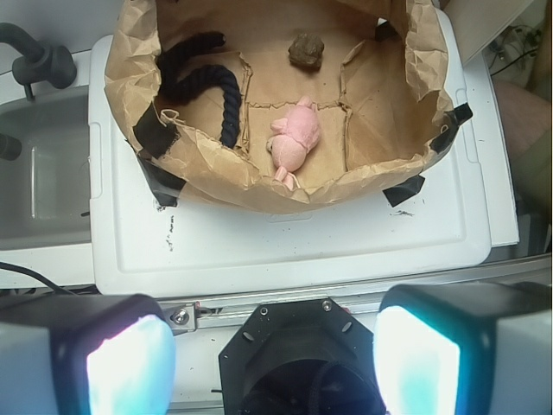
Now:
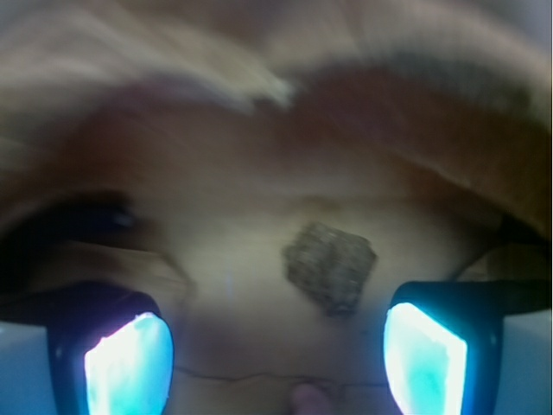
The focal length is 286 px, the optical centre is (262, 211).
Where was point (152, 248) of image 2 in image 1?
[231, 55]
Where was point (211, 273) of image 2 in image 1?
[257, 64]
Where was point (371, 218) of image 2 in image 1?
[322, 36]
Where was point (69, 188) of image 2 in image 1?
[197, 28]
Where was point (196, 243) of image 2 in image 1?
[250, 52]
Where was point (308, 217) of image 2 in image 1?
[296, 37]
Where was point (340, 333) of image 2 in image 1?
[313, 82]
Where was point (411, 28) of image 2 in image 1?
out of view
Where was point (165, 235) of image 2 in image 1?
[236, 50]
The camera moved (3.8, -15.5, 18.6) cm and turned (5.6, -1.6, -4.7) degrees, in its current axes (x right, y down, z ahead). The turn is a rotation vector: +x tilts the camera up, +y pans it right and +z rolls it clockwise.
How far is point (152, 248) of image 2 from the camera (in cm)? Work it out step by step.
Same point in image 1: (231, 55)
Lens distortion: small
With the camera's turn undone = (231, 55) rotated by (-5.6, 1.6, 4.7) degrees = (251, 88)
Shift in y = 88 - 248 = -160 px
Pixels from centre = 88 - 211 = -123 px
Depth = (focal length * move down - pixels from centre * move ahead) / shift = (286 * (-15.5) - (-123) * 18.6) / (-160) = (-4433 - (-2287.8)) / (-160) = -2145.2 / (-160) = 13.4 cm
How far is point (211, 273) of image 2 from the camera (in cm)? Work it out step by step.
Same point in image 1: (257, 64)
Lens distortion: small
With the camera's turn undone = (257, 64) rotated by (-5.6, 1.6, 4.7) degrees = (275, 98)
Shift in y = 98 - 273 = -175 px
Pixels from centre = 98 - 211 = -113 px
Depth = (focal length * move down - pixels from centre * move ahead) / shift = (286 * (-15.5) - (-113) * 18.6) / (-175) = (-4433 - (-2101.8)) / (-175) = -2331.2 / (-175) = 13.3 cm
